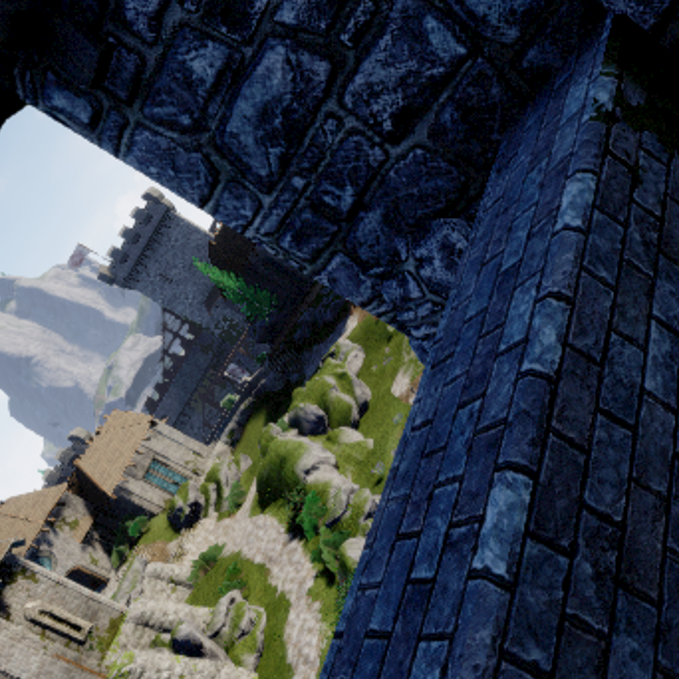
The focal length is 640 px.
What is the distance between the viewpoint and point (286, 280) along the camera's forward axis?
2205 inches

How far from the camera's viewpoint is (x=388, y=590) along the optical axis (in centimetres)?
242

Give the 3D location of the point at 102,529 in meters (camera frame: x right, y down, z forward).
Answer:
(-17.68, 14.09, 46.41)

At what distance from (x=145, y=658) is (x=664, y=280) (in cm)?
2522

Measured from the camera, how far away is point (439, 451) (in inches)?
105

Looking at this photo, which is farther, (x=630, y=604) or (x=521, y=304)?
(x=521, y=304)

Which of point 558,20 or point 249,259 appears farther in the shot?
point 249,259

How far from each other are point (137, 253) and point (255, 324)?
75.0 ft

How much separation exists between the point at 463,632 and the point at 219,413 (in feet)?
249

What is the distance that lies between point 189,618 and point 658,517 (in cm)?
2864

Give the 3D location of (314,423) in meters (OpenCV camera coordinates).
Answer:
(-1.51, 4.92, 36.88)

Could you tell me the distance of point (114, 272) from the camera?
230 ft

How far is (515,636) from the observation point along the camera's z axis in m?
1.89

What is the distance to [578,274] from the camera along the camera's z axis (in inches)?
103

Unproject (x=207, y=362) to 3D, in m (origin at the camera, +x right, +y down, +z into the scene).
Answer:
(-15.84, 2.74, 75.04)

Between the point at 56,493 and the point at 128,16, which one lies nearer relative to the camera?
the point at 128,16

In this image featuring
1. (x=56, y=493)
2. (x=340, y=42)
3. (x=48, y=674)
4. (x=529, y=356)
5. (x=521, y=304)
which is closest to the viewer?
(x=529, y=356)

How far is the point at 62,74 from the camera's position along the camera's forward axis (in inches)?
188

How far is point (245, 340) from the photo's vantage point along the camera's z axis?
7120 centimetres

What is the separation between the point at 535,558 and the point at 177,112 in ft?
13.5

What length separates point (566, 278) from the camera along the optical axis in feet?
8.48

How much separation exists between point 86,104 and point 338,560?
22.4 meters

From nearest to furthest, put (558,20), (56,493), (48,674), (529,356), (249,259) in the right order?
(529,356)
(558,20)
(48,674)
(56,493)
(249,259)
